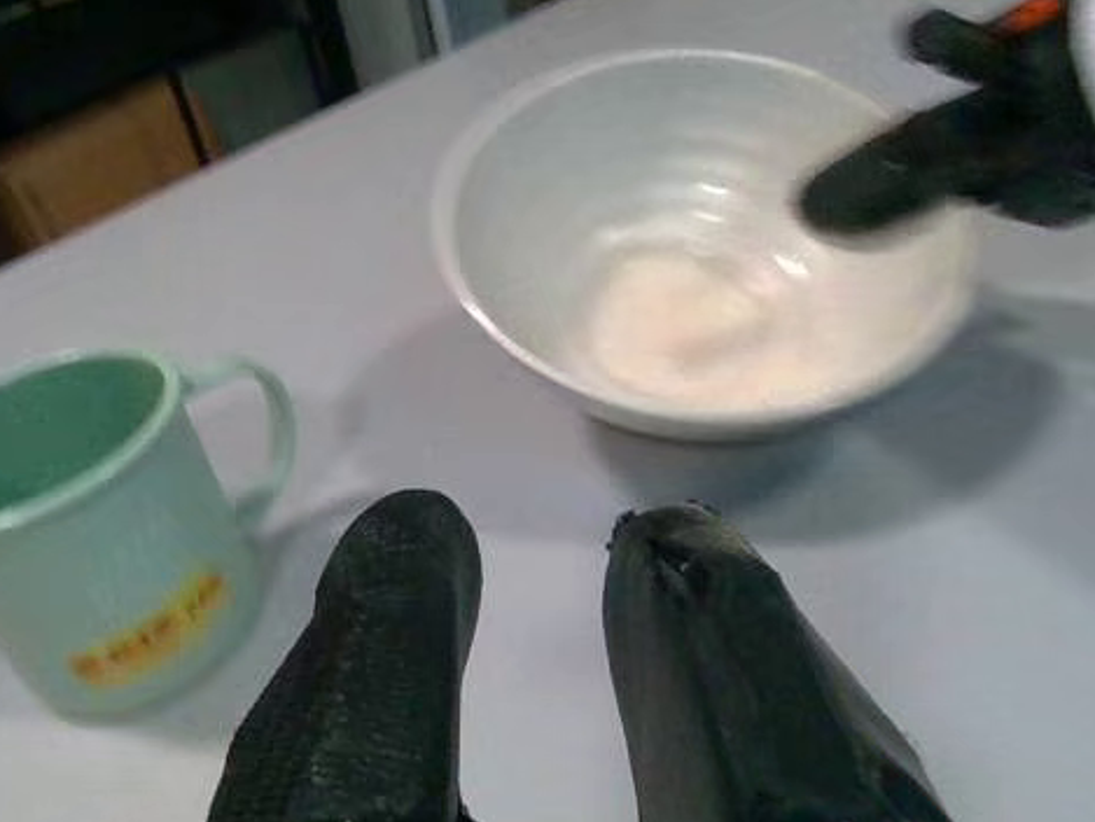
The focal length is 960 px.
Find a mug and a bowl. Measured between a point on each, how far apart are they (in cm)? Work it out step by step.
Mug: at (85, 521), depth ≈ 23.8 cm
Bowl: at (694, 248), depth ≈ 35.0 cm
Gap in the image plane ≈ 20.2 cm
Depth gap = 35.0 - 23.8 = 11.2 cm
Straight-line distance = √(gap in the image plane² + depth gap²) = √(20.2² + 11.2²) = 23.1 cm
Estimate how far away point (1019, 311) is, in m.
0.344
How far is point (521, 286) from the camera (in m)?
0.327
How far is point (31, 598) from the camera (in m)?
0.244
